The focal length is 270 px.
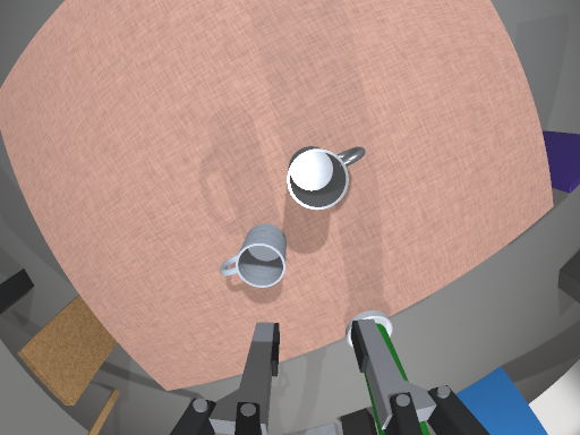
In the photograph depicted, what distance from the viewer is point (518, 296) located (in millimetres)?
1422

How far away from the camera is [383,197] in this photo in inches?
15.47

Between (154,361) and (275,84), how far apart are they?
63.6 centimetres

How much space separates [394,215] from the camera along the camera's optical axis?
1.317 feet

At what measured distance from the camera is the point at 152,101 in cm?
34.9

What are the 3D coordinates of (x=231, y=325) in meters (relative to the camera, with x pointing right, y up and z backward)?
(-0.111, -0.205, -0.467)

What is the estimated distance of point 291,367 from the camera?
155.3cm

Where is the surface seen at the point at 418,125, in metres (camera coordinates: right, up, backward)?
(0.198, 0.142, -0.359)

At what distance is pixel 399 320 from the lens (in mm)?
1438

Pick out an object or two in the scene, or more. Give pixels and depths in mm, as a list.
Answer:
- mug [320,176]: 381 mm

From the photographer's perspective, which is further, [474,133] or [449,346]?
[449,346]

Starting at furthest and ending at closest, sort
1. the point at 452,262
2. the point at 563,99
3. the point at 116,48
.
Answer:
the point at 563,99, the point at 452,262, the point at 116,48

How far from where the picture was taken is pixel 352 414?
67.80 inches

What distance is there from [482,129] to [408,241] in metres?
0.240

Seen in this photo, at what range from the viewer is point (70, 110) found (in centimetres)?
34.5

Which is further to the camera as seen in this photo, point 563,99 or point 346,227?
point 563,99

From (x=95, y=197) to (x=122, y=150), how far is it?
11.1 centimetres
